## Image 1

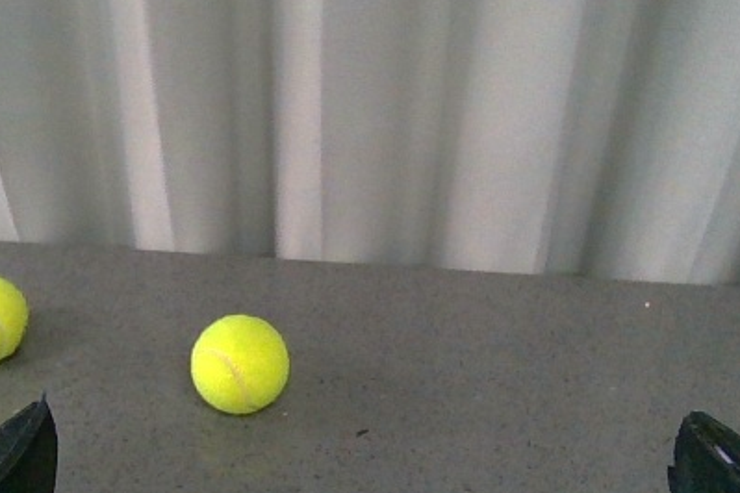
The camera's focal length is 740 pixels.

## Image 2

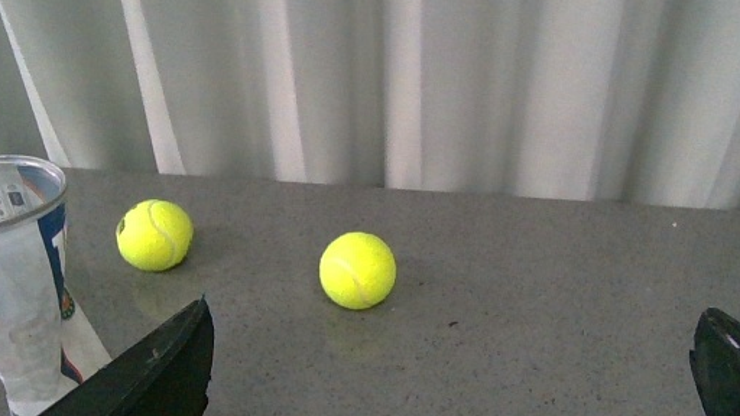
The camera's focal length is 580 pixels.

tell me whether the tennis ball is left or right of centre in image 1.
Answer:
left
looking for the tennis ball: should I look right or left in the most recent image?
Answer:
left
